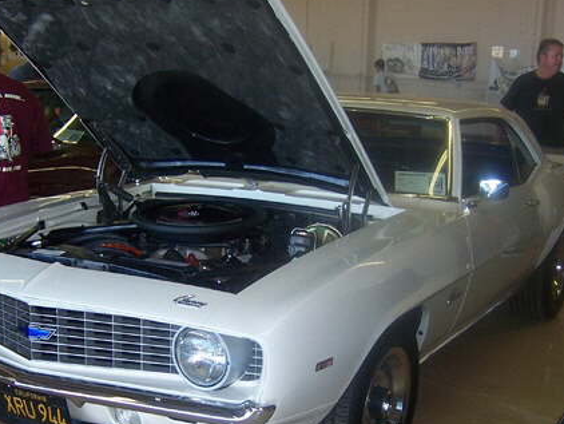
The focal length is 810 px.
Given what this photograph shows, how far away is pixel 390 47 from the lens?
62.8ft

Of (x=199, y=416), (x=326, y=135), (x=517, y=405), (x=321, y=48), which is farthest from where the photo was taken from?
(x=321, y=48)

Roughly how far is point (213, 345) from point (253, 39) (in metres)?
1.10

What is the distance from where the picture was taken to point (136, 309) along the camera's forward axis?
2352mm

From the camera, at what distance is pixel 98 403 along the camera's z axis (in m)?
2.38

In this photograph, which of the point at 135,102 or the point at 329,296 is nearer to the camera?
the point at 329,296

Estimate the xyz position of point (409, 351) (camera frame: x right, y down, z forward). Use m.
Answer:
(0.47, 0.51, 3.00)

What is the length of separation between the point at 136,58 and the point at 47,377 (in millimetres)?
1392

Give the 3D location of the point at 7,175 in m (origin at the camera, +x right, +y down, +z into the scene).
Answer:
(-1.29, -0.17, 3.79)

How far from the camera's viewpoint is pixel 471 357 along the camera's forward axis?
4.31 m

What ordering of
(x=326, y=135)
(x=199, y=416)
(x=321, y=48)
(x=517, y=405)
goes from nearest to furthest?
(x=199, y=416) → (x=326, y=135) → (x=517, y=405) → (x=321, y=48)

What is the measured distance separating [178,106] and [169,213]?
1.52 ft

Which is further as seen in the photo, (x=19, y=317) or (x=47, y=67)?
(x=47, y=67)

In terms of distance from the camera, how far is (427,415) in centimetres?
358

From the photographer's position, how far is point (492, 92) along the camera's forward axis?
1679cm

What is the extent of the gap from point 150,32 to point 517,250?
203 cm

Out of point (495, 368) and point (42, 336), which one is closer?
point (42, 336)

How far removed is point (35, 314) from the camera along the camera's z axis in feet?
8.29

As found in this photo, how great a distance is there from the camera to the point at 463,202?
3491 millimetres

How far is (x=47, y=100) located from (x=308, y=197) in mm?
3178

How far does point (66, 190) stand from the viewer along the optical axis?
5.23 m

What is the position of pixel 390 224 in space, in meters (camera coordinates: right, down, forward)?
(0.42, 0.05, 3.17)

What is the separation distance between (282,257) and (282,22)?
104 cm
